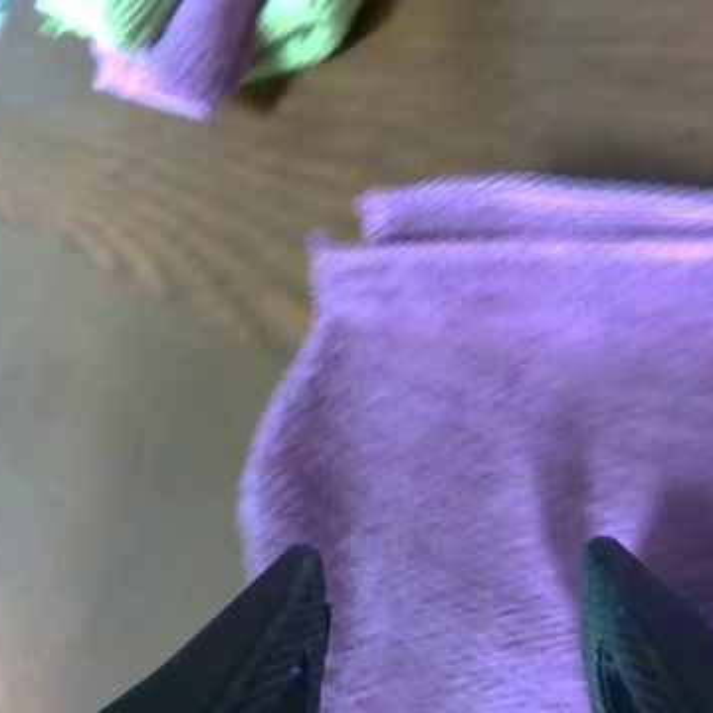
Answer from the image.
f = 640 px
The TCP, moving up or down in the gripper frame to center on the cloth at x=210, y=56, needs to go 7.3 cm up.
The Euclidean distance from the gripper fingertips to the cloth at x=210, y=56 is 21.0 cm.
